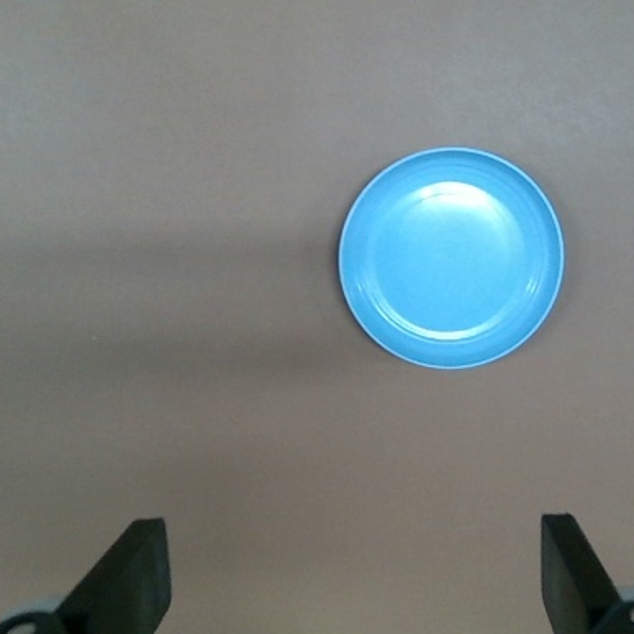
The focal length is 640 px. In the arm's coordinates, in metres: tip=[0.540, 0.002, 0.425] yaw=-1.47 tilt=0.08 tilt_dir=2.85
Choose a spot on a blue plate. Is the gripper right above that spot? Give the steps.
Blue plate: pixel (451, 241)
Spot straight below the gripper: (396, 271)
Gap right in the picture ~ 0.050 m
Gap up in the picture ~ 0.027 m
Picture right, in the arm's axes = (cos(yaw), sin(yaw)) = (cos(-1.47), sin(-1.47)) = (0.101, -0.995)
Picture up, in the arm's axes = (-sin(yaw), cos(yaw)) = (0.995, 0.101)
Move = gap right * picture right + gap up * picture up = 0.050 * (0.101, -0.995) + 0.027 * (0.995, 0.101) = (0.032, -0.047) m
New position = tip + move = (0.540, 0.002) + (0.032, -0.047) = (0.572, -0.045) m
Length of the move = sqrt(0.032**2 + (-0.047)**2) = 0.057 m
Lined up (within 0.02 m)? 0.057 >= 0.02, so no
